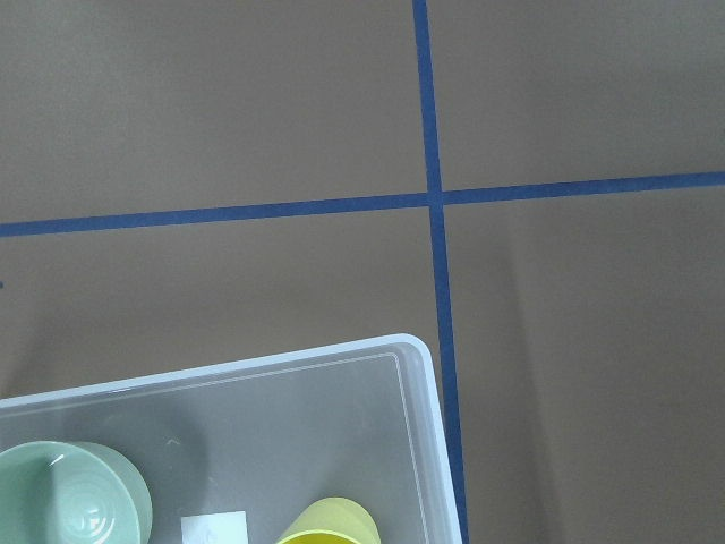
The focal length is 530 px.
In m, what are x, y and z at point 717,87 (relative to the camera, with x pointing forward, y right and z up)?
(0.365, 0.247, 0.131)

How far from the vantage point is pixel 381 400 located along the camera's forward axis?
0.36m

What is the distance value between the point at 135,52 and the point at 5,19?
0.342 feet

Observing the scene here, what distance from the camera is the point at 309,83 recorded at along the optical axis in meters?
0.38

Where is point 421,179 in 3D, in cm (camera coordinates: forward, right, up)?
(36.9, 4.1, 6.7)

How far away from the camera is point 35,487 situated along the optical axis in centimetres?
36.0

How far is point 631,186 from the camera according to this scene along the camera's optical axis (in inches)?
14.29

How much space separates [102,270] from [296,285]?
0.14 m

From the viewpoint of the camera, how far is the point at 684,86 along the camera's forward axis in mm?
366

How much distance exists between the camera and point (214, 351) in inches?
14.41

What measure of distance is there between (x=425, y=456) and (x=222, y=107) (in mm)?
282

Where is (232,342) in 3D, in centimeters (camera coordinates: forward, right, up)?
(36.6, -9.0, -4.7)

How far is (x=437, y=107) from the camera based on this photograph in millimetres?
372

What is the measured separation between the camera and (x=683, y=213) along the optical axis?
36.0 cm

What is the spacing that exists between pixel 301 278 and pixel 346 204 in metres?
0.06

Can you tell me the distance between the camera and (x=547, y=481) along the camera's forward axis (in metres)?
0.35

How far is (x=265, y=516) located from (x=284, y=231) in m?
0.19

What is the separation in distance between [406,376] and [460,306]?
6.1cm
